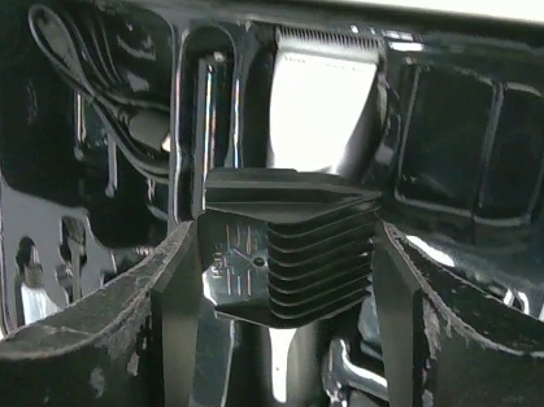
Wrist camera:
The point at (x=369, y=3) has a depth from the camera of 14.5 cm.
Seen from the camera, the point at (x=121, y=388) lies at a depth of 7.0 cm.
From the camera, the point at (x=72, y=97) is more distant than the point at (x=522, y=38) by 13.3 cm.
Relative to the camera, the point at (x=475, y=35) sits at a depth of 13.7 cm.
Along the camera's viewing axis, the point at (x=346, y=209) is 14.5 cm out.
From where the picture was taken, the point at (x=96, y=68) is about 22.8 cm away.
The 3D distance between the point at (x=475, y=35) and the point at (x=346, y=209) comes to 6.1 cm.
